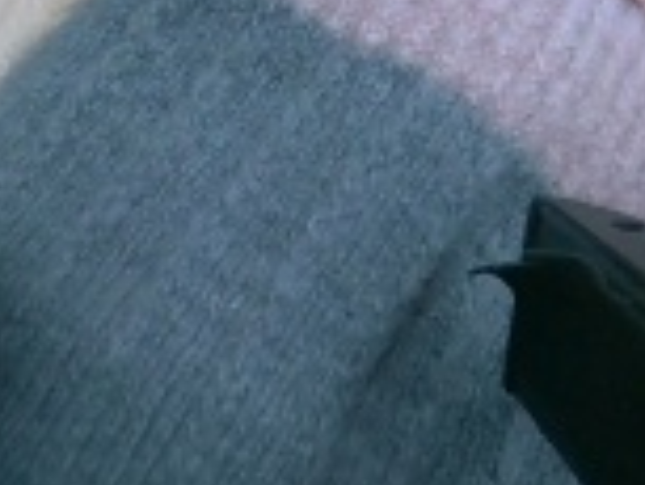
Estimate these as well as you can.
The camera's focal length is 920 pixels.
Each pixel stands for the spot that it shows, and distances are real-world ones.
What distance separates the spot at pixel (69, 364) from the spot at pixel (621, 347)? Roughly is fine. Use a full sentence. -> Measured point to point, the spot at pixel (69, 364) and the spot at pixel (621, 347) are 6 centimeters apart.
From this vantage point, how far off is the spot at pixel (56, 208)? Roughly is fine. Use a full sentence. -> Measured from the camera, the spot at pixel (56, 208) is 11 centimeters away.
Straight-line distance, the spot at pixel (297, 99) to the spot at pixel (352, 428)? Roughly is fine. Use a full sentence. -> Measured point to point, the spot at pixel (297, 99) and the spot at pixel (352, 428) are 4 centimeters apart.
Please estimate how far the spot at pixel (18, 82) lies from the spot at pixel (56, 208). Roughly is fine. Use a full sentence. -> The vector from the spot at pixel (18, 82) to the spot at pixel (56, 208) has a length of 2 centimeters.
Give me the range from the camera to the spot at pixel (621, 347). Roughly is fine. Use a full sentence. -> From the lens, the spot at pixel (621, 347) is about 9 centimeters away.
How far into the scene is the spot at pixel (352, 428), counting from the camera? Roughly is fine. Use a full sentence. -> The spot at pixel (352, 428) has a depth from the camera of 11 centimeters.
